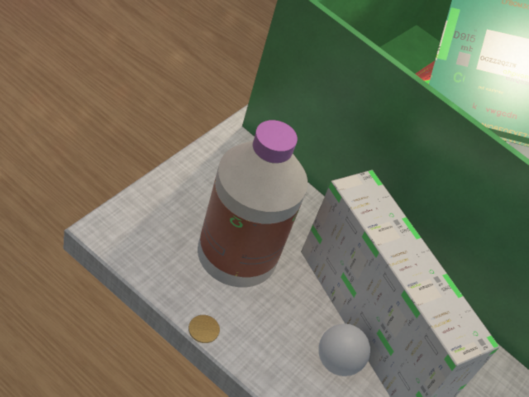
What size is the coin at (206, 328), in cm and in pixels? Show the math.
Real span ≈ 2.4 cm
Opposite edges: (188, 328), (219, 328)
Span in the image = 219 − 188 = 31 px
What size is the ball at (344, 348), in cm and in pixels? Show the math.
Real span ≈ 3.9 cm
Opposite edges: (344, 323), (344, 375)
Span in the image = 375 − 323 = 52 px
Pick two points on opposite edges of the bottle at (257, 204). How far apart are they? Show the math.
Real span ≈ 6.6 cm
Opposite edges: (212, 187), (294, 218)
Span in the image = √((294 − 212)² + (218 − 187)²) = 88 px
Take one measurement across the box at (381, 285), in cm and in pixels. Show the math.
Real span ≈ 17.8 cm
Opposite edges: (322, 202), (459, 392)
Span in the image = √((459 − 322)² + (392 − 202)²) = 234 px
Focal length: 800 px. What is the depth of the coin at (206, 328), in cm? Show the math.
Distance = focal length × real span / span in the image = 800 × 2.4 / 31 = 61.9 cm
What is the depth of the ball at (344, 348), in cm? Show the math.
Distance = focal length × real span / span in the image = 800 × 3.9 / 52 = 60.0 cm
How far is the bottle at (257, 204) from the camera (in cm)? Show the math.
Distance = focal length × real span / span in the image = 800 × 6.6 / 88 = 60.0 cm
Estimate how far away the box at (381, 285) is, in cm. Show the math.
Distance = focal length × real span / span in the image = 800 × 17.8 / 234 = 60.9 cm
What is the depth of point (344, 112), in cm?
67.6
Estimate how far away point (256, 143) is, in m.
0.571
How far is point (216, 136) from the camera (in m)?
0.765
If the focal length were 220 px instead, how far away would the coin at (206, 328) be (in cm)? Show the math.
Distance = focal length × real span / span in the image = 220 × 2.4 / 31 = 17.0 cm
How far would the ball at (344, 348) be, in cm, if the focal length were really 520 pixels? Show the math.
Distance = focal length × real span / span in the image = 520 × 3.9 / 52 = 39.0 cm
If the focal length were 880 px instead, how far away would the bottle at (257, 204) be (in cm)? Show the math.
Distance = focal length × real span / span in the image = 880 × 6.6 / 88 = 66.0 cm
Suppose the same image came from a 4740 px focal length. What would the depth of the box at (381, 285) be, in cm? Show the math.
Distance = focal length × real span / span in the image = 4740 × 17.8 / 234 = 360.6 cm
